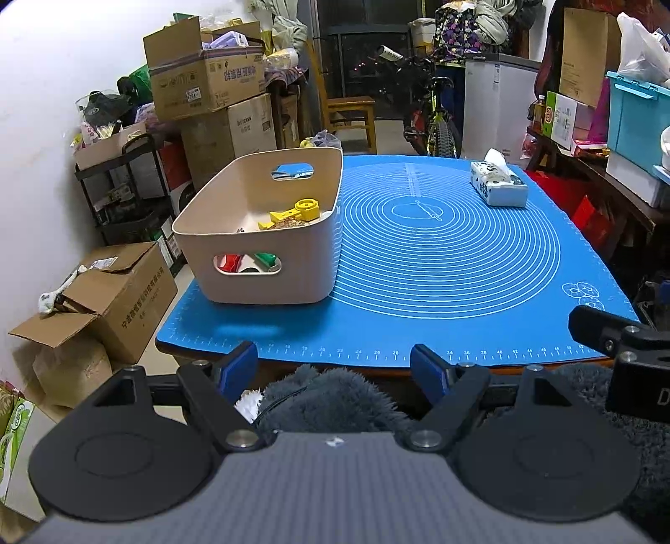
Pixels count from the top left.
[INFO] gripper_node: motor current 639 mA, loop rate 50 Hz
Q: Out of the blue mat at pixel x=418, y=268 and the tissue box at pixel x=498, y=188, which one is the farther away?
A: The tissue box.
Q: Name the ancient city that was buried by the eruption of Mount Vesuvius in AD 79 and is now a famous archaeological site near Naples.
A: The city was Pompeii.
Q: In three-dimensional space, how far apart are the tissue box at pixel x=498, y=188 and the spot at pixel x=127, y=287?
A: 106.1 cm.
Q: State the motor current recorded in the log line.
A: 639 mA
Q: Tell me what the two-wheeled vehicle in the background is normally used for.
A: Riding from place to place
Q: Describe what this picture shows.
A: A cluttered room with cardboard boxes and a bicycle surrounds a table covered by a blue mat, on which sit a beige plastic basket and a tissue box, with a black gripper in the foreground.
